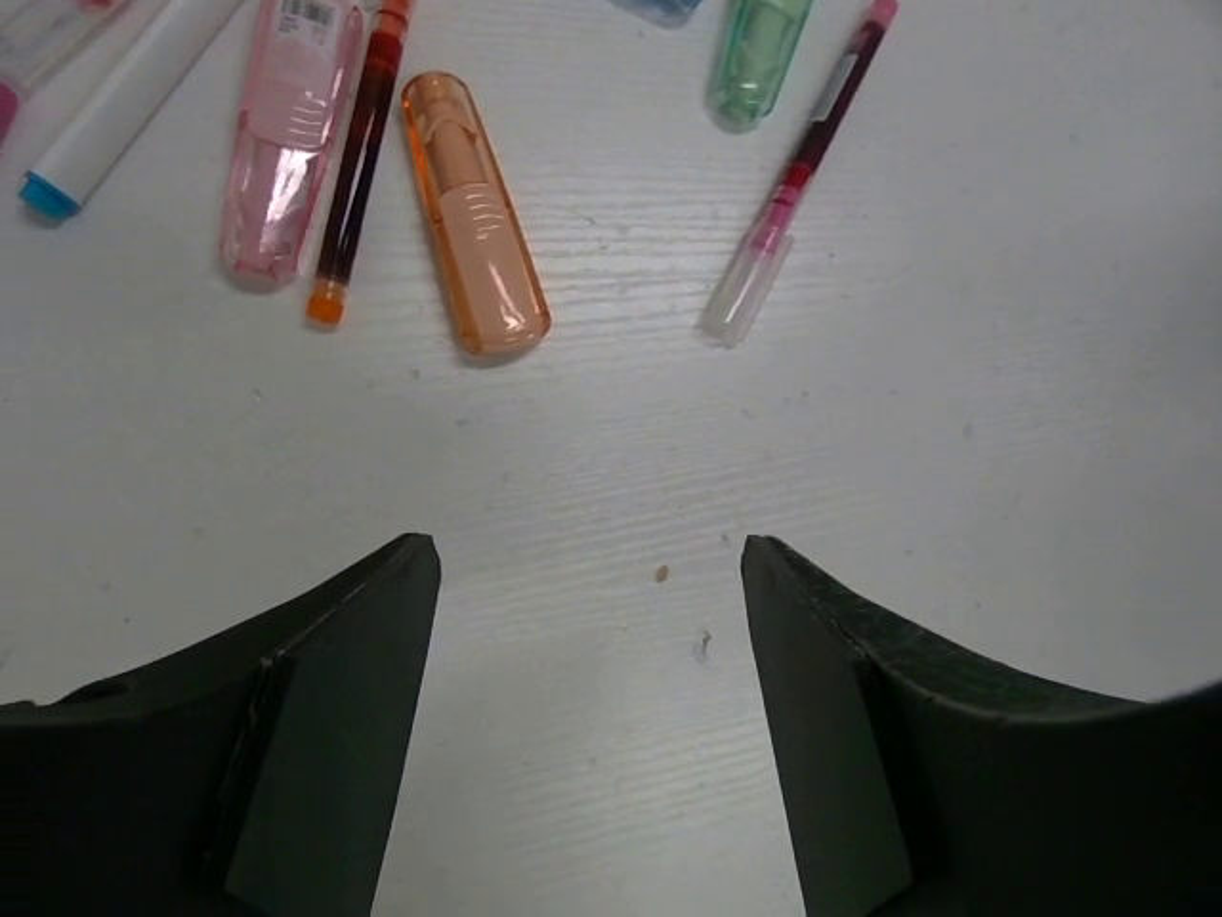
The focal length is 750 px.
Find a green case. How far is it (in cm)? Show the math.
Location: (758, 58)
Endpoints: (716, 47), (787, 71)
Apparent span = √((787 - 716)² + (71 - 47)²) = 75 px
Actual span ≈ 2.5 cm
Distance from the camera = focal length · actual span / apparent span = 750 · 2.5 / 75 = 25.0 cm
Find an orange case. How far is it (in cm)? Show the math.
Location: (478, 220)
Endpoints: (419, 75), (513, 356)
Apparent span = √((513 - 419)² + (356 - 75)²) = 296 px
Actual span ≈ 8.6 cm
Distance from the camera = focal length · actual span / apparent span = 750 · 8.6 / 296 = 21.8 cm
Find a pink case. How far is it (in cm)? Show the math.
Location: (287, 144)
Endpoints: (237, 128), (334, 148)
Apparent span = √((334 - 237)² + (148 - 128)²) = 99 px
Actual span ≈ 2.6 cm
Distance from the camera = focal length · actual span / apparent span = 750 · 2.6 / 99 = 19.7 cm
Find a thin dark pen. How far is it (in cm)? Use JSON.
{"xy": [358, 165], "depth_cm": 21.2}
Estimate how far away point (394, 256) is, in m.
0.221
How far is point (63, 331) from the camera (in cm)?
19.6
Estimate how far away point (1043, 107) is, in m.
0.290
